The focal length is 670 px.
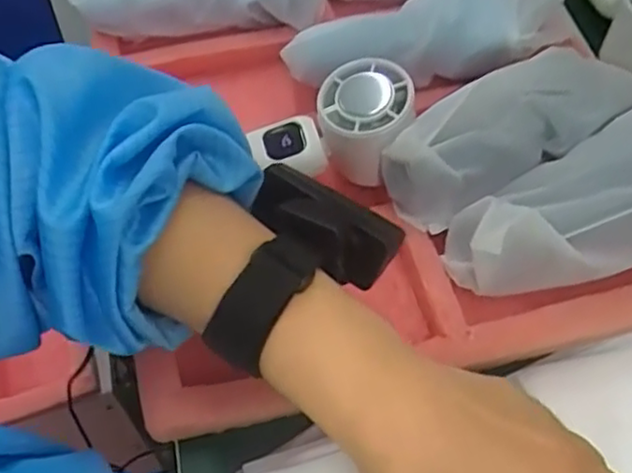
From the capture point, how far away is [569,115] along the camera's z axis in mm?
403

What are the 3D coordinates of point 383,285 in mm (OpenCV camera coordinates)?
(38, 28, 386)

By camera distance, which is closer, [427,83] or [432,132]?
[432,132]

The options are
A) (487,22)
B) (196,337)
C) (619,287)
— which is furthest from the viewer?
(487,22)

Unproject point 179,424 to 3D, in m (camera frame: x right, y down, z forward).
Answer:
(-0.069, 0.094, 0.333)

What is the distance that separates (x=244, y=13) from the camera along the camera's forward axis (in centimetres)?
46.5

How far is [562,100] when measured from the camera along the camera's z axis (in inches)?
15.68

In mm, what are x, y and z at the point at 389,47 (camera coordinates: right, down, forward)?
(47, -120, 430)

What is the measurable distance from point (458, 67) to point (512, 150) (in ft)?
0.27

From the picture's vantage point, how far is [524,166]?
0.40 metres

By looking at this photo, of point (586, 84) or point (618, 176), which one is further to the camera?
point (586, 84)

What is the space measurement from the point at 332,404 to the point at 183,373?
11.1 cm

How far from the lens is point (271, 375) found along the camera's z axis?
0.847ft

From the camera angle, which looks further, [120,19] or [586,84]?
[120,19]

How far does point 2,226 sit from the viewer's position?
26.1cm

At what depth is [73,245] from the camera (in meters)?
0.26

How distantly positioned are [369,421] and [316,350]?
0.107 feet

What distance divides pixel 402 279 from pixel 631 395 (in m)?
0.13

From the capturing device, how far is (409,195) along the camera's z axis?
38.4 centimetres

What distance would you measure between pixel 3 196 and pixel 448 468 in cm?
20.0

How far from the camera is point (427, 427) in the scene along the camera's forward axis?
0.26 metres

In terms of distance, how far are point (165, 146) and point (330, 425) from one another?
0.12 meters

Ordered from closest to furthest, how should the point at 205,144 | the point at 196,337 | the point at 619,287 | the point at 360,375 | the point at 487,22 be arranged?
the point at 360,375
the point at 205,144
the point at 196,337
the point at 619,287
the point at 487,22
